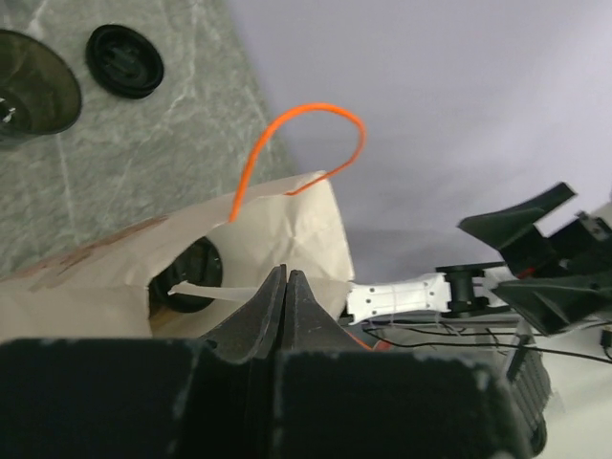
ok so pixel (322, 206) and pixel (305, 99), which one is further away from the camera in this shot
Options: pixel (305, 99) | pixel (322, 206)

pixel (305, 99)

is pixel (98, 208) further away than 30 centimetres from cam
Options: No | Yes

Yes

What's the spatial distance between pixel (318, 256) and pixel (322, 206)?
Options: 3.1 centimetres | 5.1 centimetres

5.1 centimetres

Where along the depth axis is pixel (290, 212), counting from the camera?
Options: 37.3 centimetres | 23.5 centimetres | 14.8 centimetres

37.3 centimetres

How much distance lies between pixel (290, 212) and pixel (305, 99), point to point?
Options: 46.1 centimetres | 96.1 centimetres | 22.1 centimetres

46.1 centimetres

How far back from the lens is pixel (318, 256)?
Options: 37.4 centimetres | 17.7 centimetres

37.4 centimetres

